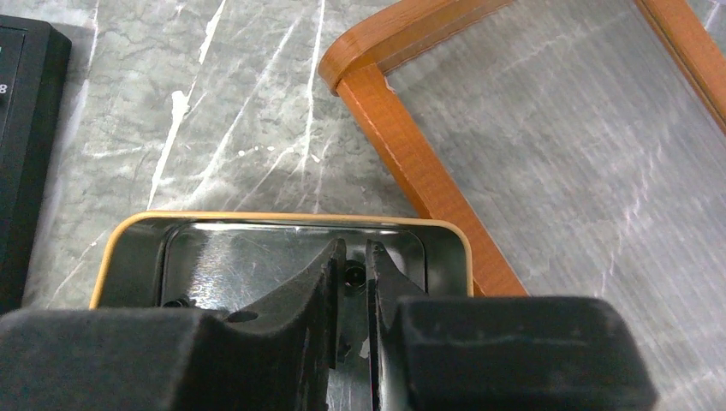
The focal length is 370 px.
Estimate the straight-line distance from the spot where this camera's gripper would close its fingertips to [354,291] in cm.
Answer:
2.6

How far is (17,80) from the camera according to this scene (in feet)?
0.467

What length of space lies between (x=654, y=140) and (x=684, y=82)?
0.144 ft

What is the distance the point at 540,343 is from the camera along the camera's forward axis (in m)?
0.032

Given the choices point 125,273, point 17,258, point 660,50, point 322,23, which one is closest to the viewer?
point 125,273

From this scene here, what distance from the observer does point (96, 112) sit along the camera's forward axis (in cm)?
16.0

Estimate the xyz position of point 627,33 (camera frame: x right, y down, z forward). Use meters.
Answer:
(0.151, -0.099, 0.215)

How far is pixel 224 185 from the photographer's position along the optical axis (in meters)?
0.165

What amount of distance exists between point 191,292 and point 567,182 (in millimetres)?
189

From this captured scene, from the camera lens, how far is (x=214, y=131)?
168 mm

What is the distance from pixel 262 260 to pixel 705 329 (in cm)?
23.3

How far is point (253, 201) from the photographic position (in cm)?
16.7

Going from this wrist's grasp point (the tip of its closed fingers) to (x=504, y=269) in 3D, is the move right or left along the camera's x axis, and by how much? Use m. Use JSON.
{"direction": "right", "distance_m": 0.063}

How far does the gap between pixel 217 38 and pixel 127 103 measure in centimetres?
5.0

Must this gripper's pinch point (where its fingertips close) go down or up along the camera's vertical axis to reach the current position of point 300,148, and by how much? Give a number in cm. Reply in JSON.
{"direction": "up", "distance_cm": 4.4}

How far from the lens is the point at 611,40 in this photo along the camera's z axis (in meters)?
0.212

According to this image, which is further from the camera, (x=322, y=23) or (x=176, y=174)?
(x=322, y=23)

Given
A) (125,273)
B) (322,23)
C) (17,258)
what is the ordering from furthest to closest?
(322,23) > (17,258) > (125,273)

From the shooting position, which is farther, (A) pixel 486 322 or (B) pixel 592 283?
(B) pixel 592 283

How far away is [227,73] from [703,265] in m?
0.269

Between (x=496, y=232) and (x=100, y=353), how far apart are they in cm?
17.5

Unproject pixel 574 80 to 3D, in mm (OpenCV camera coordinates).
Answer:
(113, -68, 204)

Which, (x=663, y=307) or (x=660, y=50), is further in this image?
(x=660, y=50)

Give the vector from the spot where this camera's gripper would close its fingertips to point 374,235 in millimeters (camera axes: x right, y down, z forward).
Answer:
(8, -4, 21)

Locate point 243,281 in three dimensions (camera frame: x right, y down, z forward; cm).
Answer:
(-5.4, 3.3, 15.8)

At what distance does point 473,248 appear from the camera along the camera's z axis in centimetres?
15.5

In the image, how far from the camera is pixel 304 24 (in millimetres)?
182
